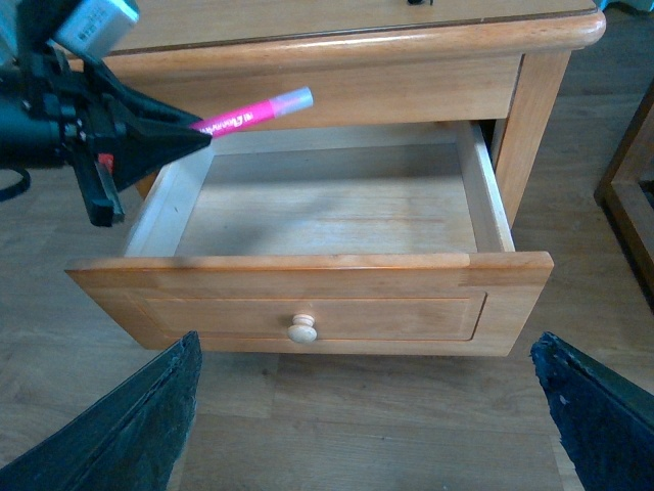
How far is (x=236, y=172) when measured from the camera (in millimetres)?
552

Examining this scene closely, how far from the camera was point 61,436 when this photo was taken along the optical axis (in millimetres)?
66

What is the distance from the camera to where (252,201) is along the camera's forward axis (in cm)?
51.4

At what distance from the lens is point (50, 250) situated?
937mm

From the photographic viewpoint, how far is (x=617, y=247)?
2.429ft

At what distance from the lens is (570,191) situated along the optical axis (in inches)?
33.01

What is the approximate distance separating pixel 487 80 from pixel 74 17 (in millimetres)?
306

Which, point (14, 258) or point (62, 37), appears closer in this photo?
point (62, 37)

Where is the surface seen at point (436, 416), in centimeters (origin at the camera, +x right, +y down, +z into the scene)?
(16.2, 24.7, 60.1)

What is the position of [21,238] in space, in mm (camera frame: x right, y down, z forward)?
(-744, -29, 979)

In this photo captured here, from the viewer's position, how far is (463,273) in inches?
11.26

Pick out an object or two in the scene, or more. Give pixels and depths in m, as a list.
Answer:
- wooden furniture leg (623, 194): 0.742 m
- open drawer (307, 286): 0.315 m
- marker (255, 112): 0.289 m

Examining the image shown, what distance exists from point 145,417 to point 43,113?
22.5 cm

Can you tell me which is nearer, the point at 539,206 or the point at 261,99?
the point at 261,99

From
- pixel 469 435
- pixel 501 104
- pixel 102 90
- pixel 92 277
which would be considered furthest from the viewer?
pixel 469 435

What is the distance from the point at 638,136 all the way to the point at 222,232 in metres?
0.697

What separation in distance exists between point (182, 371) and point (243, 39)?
0.328 meters

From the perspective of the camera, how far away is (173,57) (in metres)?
0.349
